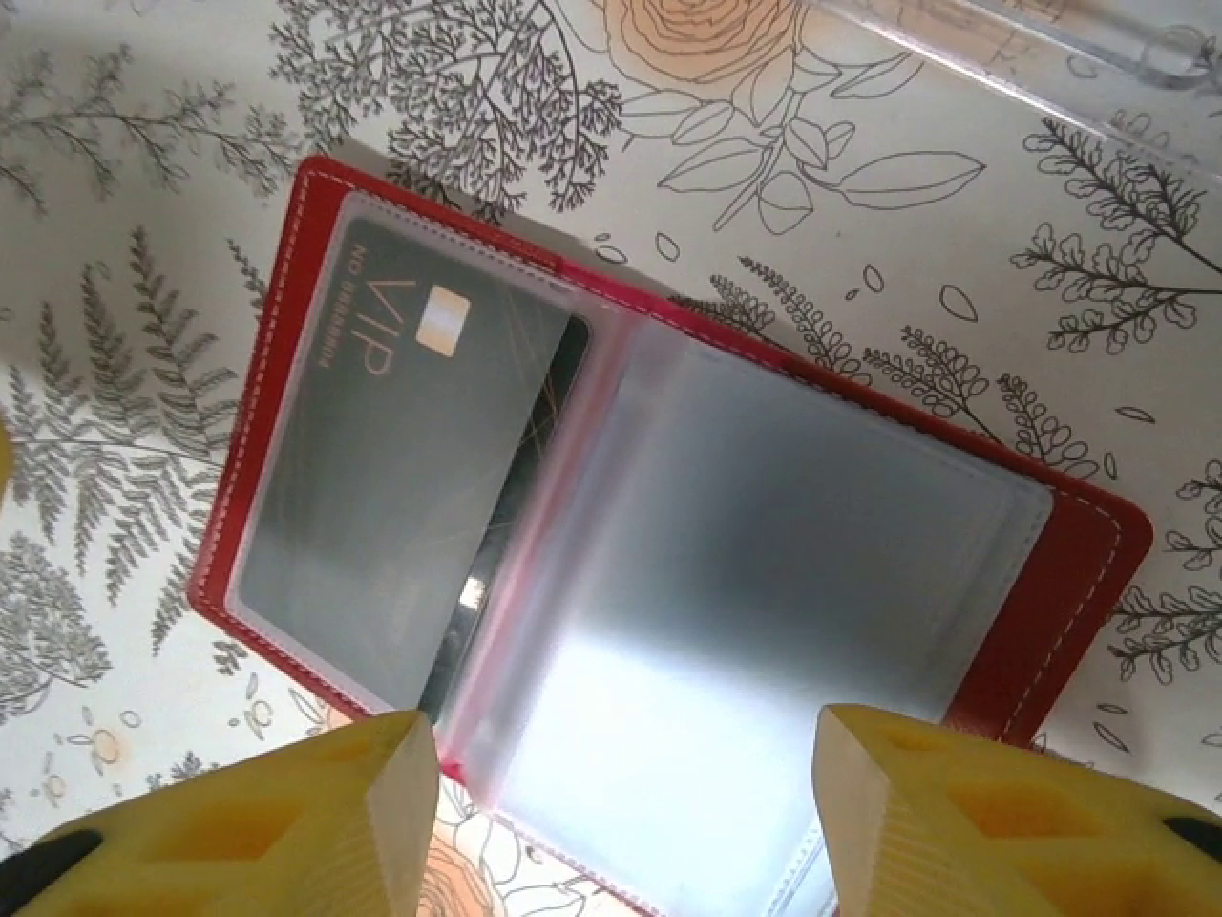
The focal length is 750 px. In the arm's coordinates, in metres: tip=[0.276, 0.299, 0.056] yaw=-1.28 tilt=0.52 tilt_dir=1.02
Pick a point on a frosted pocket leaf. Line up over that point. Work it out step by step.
Frosted pocket leaf: at (802, 574)
Spot straight below the gripper: (708, 644)
Error right in the image ≈ 0.017 m
Error up in the image ≈ 0.014 m
Image right, in the arm's axes = (cos(yaw), sin(yaw)) = (cos(-1.28), sin(-1.28)) = (0.287, -0.958)
Image up, in the arm's axes = (-sin(yaw), cos(yaw)) = (0.958, 0.287)
Move = error right * image right + error up * image up = 0.017 * (0.287, -0.958) + 0.014 * (0.958, 0.287) = (0.018, -0.012) m
New position = tip + move = (0.276, 0.299) + (0.018, -0.012) = (0.294, 0.287) m
Distance to move = sqrt(0.018^2 + (-0.012)^2) = 0.022 m
Already lined up (within 0.02 m)? 0.022 >= 0.02, so no
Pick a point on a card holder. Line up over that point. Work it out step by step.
Card holder: at (1070, 574)
Spot straight below the gripper: (708, 644)
Error right in the image ≈ 0.056 m
Error up in the image ≈ 0.017 m
Image right, in the arm's axes = (cos(yaw), sin(yaw)) = (cos(-1.28), sin(-1.28)) = (0.287, -0.958)
Image up, in the arm's axes = (-sin(yaw), cos(yaw)) = (0.958, 0.287)
Move = error right * image right + error up * image up = 0.056 * (0.287, -0.958) + 0.017 * (0.958, 0.287) = (0.032, -0.049) m
New position = tip + move = (0.276, 0.299) + (0.032, -0.049) = (0.308, 0.250) m
Distance to move = sqrt(0.032^2 + (-0.049)^2) = 0.059 m
Already lined up (within 0.02 m)? 0.059 >= 0.02, so no
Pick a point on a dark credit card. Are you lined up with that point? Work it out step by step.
Dark credit card: at (401, 478)
Spot straight below the gripper: (708, 644)
Error right in the image ≈ -0.058 m
Error up in the image ≈ 0.030 m
Image right, in the arm's axes = (cos(yaw), sin(yaw)) = (cos(-1.28), sin(-1.28)) = (0.287, -0.958)
Image up, in the arm's axes = (-sin(yaw), cos(yaw)) = (0.958, 0.287)
Move = error right * image right + error up * image up = -0.058 * (0.287, -0.958) + 0.030 * (0.958, 0.287) = (0.012, 0.064) m
New position = tip + move = (0.276, 0.299) + (0.012, 0.064) = (0.288, 0.363) m
Distance to move = sqrt(0.012^2 + 0.064^2) = 0.065 m
Lined up (within 0.02 m)? 0.065 >= 0.02, so no
